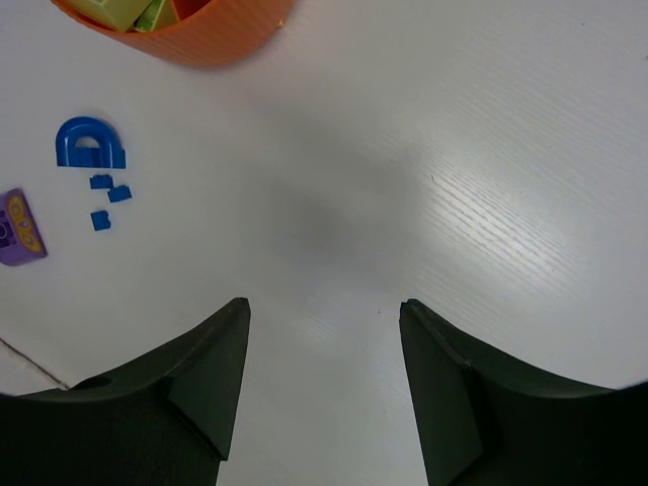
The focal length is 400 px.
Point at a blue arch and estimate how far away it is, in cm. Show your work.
Position in the image: (88, 144)
Endpoints: (56, 142), (120, 142)
Size in pixels = 120 − 56 = 64 px
True size ≈ 4.9 cm
Depth = focal length × true size ÷ size in pixels = 400 × 4.9 ÷ 64 = 30.6 cm
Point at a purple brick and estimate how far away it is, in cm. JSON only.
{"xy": [20, 228], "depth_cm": 33.2}
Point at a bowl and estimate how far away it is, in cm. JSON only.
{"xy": [203, 35], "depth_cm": 21.8}
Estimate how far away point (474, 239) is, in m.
0.285
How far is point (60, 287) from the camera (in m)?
0.354
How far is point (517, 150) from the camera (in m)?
0.270
